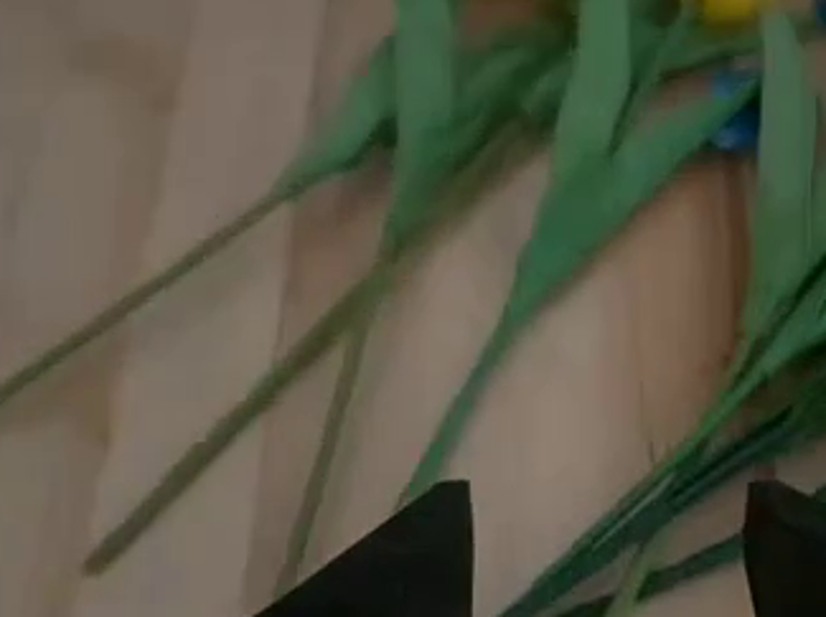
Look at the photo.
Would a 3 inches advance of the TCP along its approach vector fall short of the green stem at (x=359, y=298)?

Yes.

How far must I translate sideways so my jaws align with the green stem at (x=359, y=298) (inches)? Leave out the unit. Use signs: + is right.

-2.5

